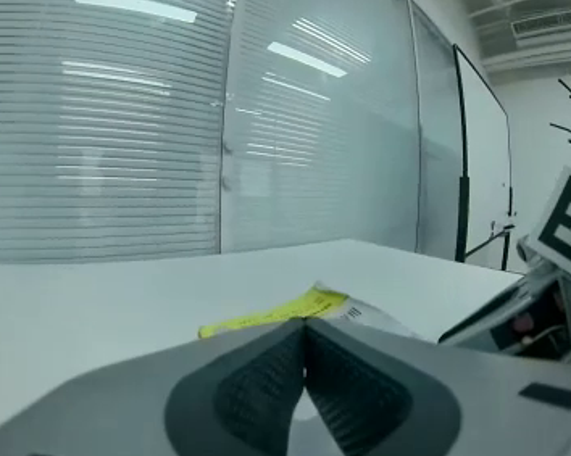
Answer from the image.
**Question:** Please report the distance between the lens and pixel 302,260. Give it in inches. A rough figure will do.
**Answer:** Estimated at 24 in.

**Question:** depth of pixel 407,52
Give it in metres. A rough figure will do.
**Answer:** Around 0.99 m.

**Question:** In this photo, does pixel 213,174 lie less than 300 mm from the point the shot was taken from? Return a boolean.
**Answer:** false

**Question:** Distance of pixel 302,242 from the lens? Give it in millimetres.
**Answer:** About 771 mm.

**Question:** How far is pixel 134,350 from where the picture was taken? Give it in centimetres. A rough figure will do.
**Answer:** Around 23 cm.

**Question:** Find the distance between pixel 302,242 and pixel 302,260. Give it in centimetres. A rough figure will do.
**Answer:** Looks like 17 cm.

